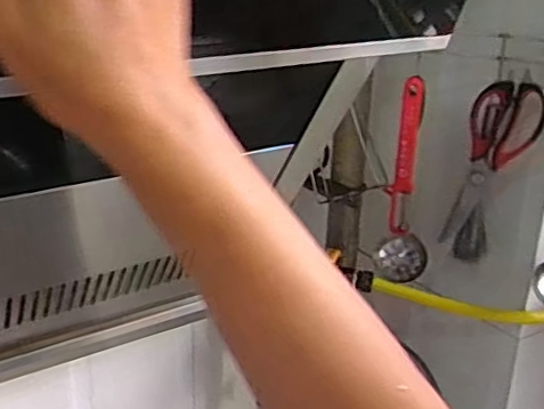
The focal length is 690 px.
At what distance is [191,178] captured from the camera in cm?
29.9

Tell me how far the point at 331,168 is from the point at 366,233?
9.6 centimetres

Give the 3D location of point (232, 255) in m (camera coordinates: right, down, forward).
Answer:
(-0.018, 0.023, 0.315)

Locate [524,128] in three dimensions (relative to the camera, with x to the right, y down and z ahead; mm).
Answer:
(275, -83, 759)

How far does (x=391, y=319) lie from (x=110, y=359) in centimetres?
39.5

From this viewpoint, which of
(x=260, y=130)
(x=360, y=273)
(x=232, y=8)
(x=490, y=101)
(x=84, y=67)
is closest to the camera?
(x=84, y=67)

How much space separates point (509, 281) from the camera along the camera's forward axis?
0.834 meters

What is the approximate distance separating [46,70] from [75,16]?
0.026 metres

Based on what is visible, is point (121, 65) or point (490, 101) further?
point (490, 101)

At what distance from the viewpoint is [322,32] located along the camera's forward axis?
1469 millimetres

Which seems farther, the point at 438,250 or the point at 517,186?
the point at 438,250

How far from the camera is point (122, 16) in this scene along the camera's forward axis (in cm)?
27.8

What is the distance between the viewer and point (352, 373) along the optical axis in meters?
0.322

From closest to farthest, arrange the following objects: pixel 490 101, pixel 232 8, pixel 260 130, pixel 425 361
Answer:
1. pixel 490 101
2. pixel 425 361
3. pixel 260 130
4. pixel 232 8

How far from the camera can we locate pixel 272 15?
1580 millimetres

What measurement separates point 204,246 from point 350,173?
0.573 metres

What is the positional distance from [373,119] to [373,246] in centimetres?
18.8

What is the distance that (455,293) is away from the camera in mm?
897

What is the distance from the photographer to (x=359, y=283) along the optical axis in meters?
0.870

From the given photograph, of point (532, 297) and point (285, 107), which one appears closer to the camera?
point (532, 297)

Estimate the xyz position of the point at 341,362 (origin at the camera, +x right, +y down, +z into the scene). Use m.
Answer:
(0.032, 0.074, 0.322)

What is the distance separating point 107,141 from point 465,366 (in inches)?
30.77

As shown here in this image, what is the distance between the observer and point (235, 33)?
1.696m
